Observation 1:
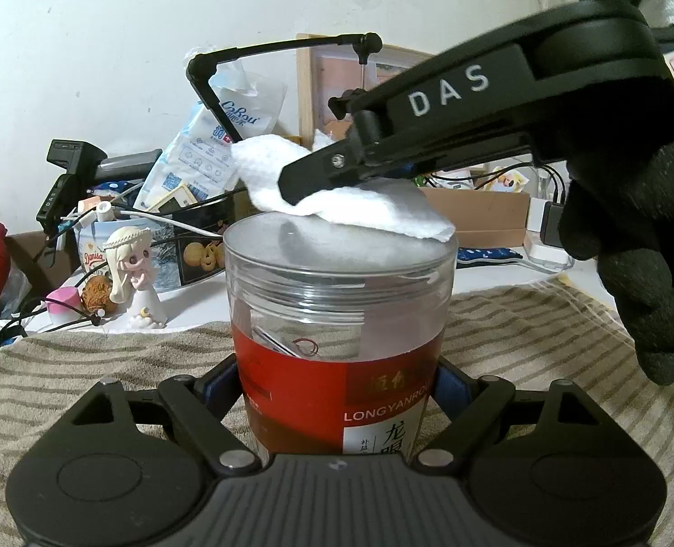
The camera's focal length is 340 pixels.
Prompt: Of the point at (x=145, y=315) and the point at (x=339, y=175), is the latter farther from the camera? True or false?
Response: False.

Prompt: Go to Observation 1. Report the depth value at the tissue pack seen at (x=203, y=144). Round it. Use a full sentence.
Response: Measured from the camera, the tissue pack seen at (x=203, y=144) is 34 cm away.

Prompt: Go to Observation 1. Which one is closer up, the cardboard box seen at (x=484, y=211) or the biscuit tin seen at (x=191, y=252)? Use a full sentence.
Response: Between the cardboard box seen at (x=484, y=211) and the biscuit tin seen at (x=191, y=252), the one that comes first in depth is the biscuit tin.

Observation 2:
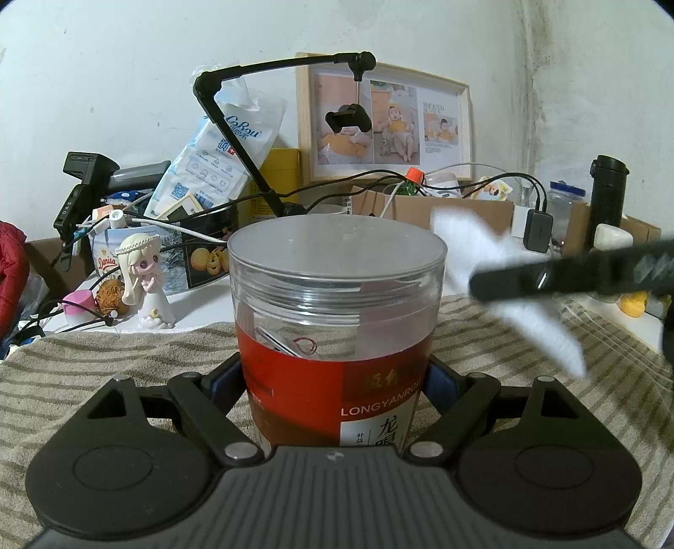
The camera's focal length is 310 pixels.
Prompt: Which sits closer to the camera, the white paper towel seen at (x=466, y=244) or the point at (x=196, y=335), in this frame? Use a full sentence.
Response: In the comparison between the white paper towel seen at (x=466, y=244) and the point at (x=196, y=335), the closer to the camera is the white paper towel seen at (x=466, y=244).

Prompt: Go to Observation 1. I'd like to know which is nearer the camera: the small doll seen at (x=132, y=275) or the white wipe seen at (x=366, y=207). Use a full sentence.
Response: The small doll seen at (x=132, y=275) and the white wipe seen at (x=366, y=207) differ in depth, and the closer of them is the white wipe.

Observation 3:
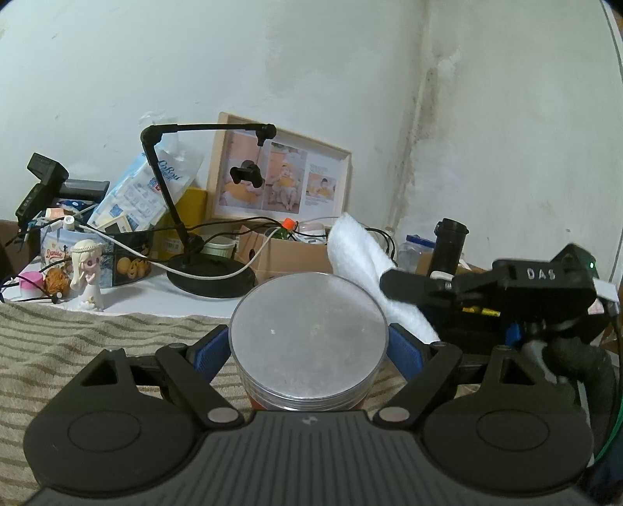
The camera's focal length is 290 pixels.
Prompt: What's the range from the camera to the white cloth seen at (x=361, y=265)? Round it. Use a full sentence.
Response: The photo places the white cloth seen at (x=361, y=265) at a depth of 17 cm.

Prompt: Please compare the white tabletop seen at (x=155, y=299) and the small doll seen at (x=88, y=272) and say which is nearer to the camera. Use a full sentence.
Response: When the white tabletop seen at (x=155, y=299) and the small doll seen at (x=88, y=272) are compared by distance to the camera, the closer is the small doll.

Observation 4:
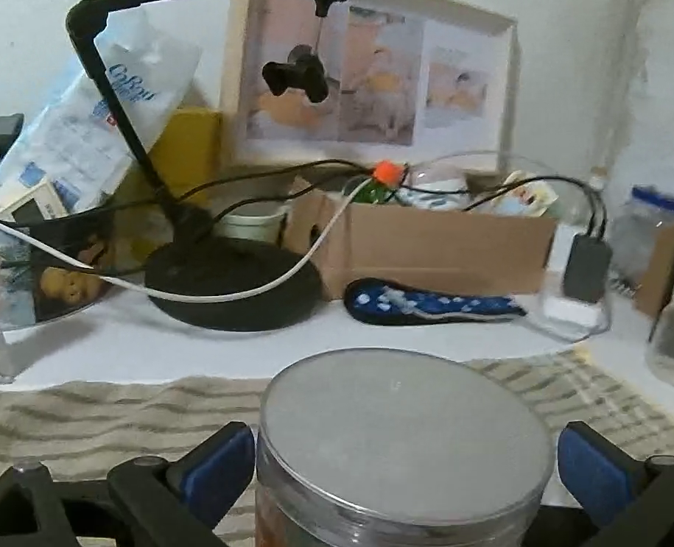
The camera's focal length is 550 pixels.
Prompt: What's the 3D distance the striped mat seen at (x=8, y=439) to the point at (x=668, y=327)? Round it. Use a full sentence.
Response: The segment joining the striped mat seen at (x=8, y=439) and the point at (x=668, y=327) has a length of 54 cm.

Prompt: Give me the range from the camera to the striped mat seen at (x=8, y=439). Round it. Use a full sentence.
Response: By my estimate, the striped mat seen at (x=8, y=439) is 26 cm from the camera.

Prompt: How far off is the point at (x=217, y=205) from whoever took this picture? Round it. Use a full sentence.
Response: From the viewpoint of this photo, the point at (x=217, y=205) is 57 cm away.

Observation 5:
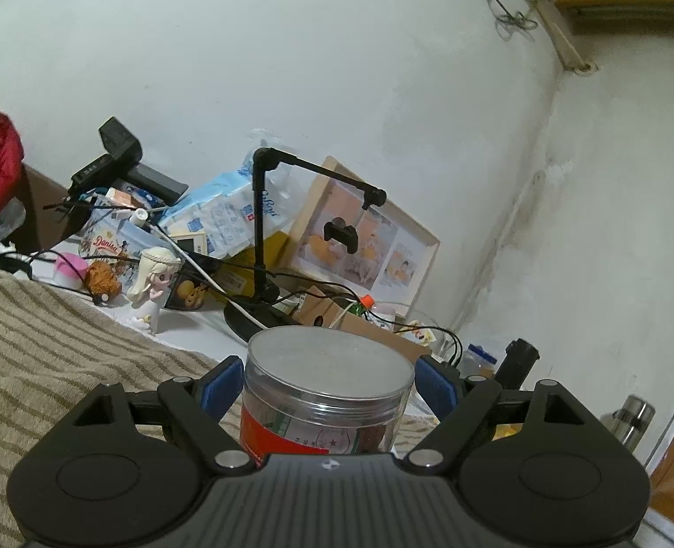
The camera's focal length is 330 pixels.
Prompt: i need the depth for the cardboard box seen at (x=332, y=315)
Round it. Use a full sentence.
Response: The estimated depth of the cardboard box seen at (x=332, y=315) from the camera is 56 cm.

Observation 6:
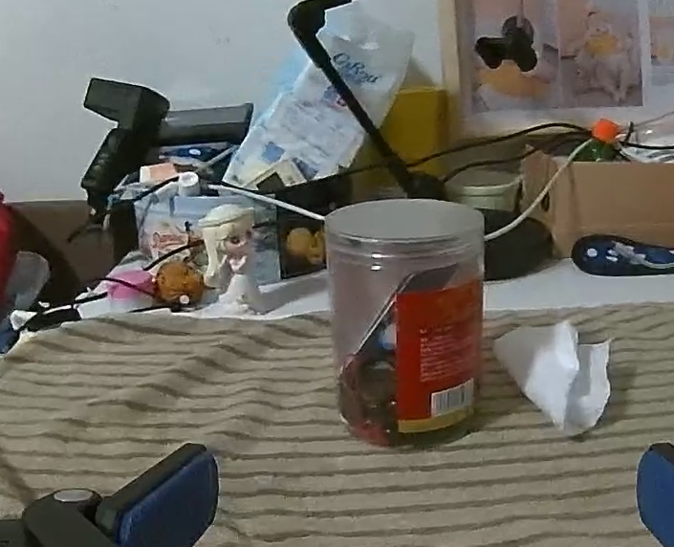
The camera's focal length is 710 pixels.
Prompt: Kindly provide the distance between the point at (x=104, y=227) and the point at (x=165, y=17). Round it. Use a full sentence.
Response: The point at (x=104, y=227) and the point at (x=165, y=17) sit about 27 cm from each other.

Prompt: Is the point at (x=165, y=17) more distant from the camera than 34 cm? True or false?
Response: True.

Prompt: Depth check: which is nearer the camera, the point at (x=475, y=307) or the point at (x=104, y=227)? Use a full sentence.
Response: In the comparison between the point at (x=475, y=307) and the point at (x=104, y=227), the closer to the camera is the point at (x=475, y=307).

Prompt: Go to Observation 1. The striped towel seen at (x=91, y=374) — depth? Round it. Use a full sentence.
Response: In camera coordinates, the striped towel seen at (x=91, y=374) has a depth of 19 cm.

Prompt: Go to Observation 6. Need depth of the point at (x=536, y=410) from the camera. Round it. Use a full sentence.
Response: From the lens, the point at (x=536, y=410) is about 40 cm away.

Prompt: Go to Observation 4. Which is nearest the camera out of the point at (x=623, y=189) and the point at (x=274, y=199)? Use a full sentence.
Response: Checking the point at (x=623, y=189) against the point at (x=274, y=199), the one with less depth is the point at (x=274, y=199).

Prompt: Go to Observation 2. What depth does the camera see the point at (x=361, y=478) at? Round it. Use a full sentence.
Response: The z-distance from the camera to the point at (x=361, y=478) is 5 cm.

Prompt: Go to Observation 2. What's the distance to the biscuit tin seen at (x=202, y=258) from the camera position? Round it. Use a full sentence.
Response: The biscuit tin seen at (x=202, y=258) is at a depth of 35 cm.

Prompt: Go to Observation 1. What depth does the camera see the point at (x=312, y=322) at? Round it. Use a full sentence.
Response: Along the camera's viewing axis, the point at (x=312, y=322) is 9 cm out.

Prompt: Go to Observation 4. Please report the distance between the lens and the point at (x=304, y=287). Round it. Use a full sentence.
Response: The scene depth at the point at (x=304, y=287) is 49 cm.

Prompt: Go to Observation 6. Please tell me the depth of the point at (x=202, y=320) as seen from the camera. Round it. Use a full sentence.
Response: Measured from the camera, the point at (x=202, y=320) is 54 cm away.

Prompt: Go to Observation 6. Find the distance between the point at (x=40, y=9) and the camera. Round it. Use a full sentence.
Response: From where the picture was taken, the point at (x=40, y=9) is about 79 cm away.

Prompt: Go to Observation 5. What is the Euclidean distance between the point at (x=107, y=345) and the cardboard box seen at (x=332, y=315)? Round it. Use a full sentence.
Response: distance from the point at (x=107, y=345) to the cardboard box seen at (x=332, y=315) is roughly 38 cm

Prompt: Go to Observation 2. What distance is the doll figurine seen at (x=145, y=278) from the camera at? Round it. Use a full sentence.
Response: Along the camera's viewing axis, the doll figurine seen at (x=145, y=278) is 25 cm out.

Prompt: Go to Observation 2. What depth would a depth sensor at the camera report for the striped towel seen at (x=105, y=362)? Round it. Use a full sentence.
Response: The distance from the camera to the striped towel seen at (x=105, y=362) is 20 cm.

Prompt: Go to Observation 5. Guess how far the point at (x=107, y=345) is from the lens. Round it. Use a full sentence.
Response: The camera sees the point at (x=107, y=345) at a depth of 23 cm.

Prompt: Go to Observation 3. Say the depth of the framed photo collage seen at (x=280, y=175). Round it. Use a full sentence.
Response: The z-distance from the camera to the framed photo collage seen at (x=280, y=175) is 67 cm.

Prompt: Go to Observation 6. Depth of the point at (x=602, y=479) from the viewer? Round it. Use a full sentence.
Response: From where the picture was taken, the point at (x=602, y=479) is about 33 cm away.

